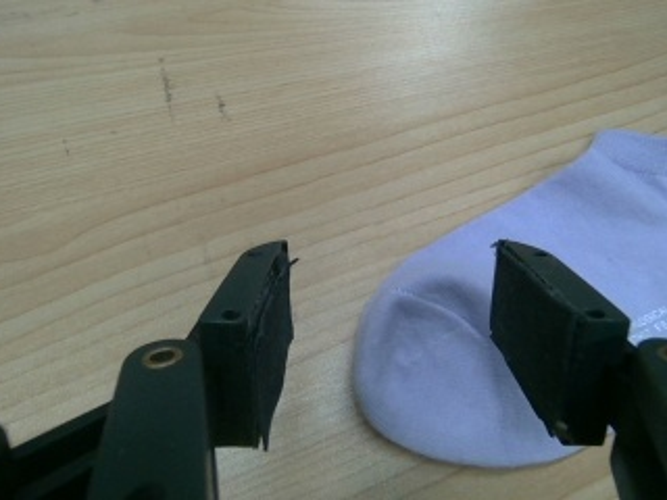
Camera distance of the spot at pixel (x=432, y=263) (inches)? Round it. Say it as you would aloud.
Six inches
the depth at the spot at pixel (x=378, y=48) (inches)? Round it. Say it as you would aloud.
Eight inches
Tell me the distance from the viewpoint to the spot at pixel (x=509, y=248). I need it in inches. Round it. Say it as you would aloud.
Four inches
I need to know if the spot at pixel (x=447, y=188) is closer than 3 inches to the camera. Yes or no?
No
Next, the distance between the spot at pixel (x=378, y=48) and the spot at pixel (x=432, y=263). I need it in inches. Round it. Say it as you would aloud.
Five inches
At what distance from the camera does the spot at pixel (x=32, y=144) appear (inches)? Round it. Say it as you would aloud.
Seven inches
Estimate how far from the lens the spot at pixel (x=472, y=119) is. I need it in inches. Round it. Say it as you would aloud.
Eight inches
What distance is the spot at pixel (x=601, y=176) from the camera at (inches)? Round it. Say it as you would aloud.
Seven inches
